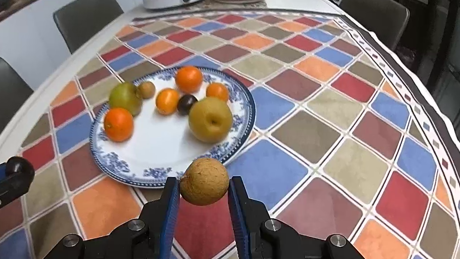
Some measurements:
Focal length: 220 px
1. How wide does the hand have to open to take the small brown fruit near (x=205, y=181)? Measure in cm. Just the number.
2.3
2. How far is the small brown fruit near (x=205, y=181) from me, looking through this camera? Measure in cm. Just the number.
10.9
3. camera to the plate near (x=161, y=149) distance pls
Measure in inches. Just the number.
9.8
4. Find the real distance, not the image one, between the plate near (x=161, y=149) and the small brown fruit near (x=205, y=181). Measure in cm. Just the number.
14.9
